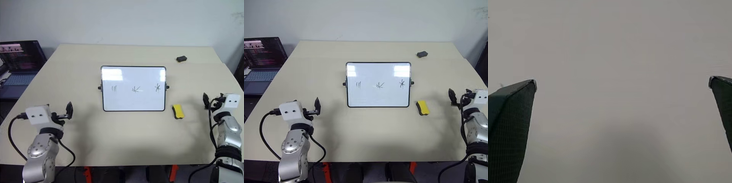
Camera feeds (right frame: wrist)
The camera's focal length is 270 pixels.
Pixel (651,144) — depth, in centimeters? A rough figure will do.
Looks like 16 centimeters.
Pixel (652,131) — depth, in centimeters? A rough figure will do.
Looks like 16 centimeters.
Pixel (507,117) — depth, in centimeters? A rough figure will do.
Looks like 7 centimeters.
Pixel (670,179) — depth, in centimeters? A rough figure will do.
Looks like 14 centimeters.
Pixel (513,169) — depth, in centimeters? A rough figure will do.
Looks like 8 centimeters.
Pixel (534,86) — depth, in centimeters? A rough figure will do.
Looks like 10 centimeters.
